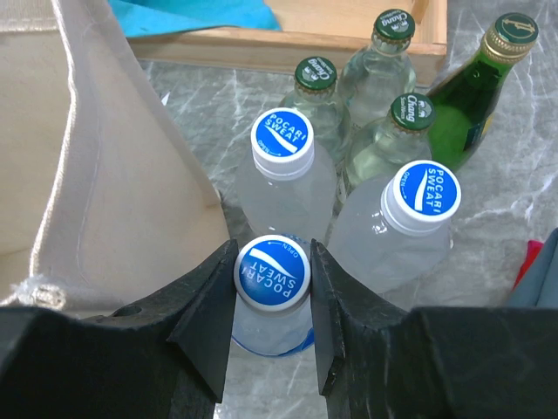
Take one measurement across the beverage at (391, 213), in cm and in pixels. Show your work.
Actual span ≈ 6.1 cm
Opposite edges: (374, 178), (422, 273)
Span in pixels = √((422 − 374)² + (273 − 178)²) = 106 px
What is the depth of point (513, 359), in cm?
3.1
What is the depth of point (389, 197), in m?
0.154
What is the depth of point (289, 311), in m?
0.127
